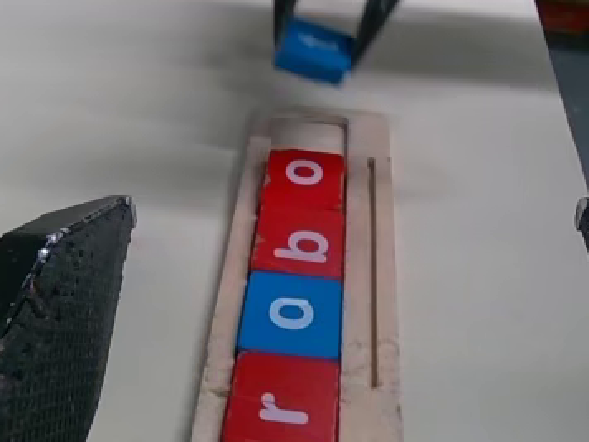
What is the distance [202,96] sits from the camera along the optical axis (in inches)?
12.53

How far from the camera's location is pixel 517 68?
362 mm

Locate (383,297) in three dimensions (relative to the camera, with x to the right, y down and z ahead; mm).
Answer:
(33, 27, 240)

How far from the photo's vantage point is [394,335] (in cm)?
23.0

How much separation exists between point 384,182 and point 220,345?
0.104 m

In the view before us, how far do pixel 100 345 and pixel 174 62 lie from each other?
269 mm

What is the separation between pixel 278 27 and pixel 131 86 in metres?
0.083

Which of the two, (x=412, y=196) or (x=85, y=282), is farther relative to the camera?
(x=412, y=196)

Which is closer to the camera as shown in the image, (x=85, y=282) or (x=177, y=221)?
(x=85, y=282)

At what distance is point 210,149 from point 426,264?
107 millimetres

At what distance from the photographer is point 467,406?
21.7 cm

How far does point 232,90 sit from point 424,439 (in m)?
0.189

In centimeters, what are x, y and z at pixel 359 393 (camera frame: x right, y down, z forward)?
(2.1, 5.5, 21.3)

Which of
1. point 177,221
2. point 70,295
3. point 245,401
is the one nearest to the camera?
point 70,295

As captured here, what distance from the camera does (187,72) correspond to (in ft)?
1.086

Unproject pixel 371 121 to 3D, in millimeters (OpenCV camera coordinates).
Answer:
(37, -48, 309)

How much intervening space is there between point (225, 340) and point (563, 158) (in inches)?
7.44

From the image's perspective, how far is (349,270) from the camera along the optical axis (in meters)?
0.246

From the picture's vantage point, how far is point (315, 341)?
0.219 meters

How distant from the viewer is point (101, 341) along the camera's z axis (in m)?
0.090

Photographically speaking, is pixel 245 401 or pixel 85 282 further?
pixel 245 401

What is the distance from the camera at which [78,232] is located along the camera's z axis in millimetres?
82

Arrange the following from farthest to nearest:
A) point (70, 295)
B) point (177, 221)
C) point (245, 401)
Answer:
point (177, 221) > point (245, 401) > point (70, 295)
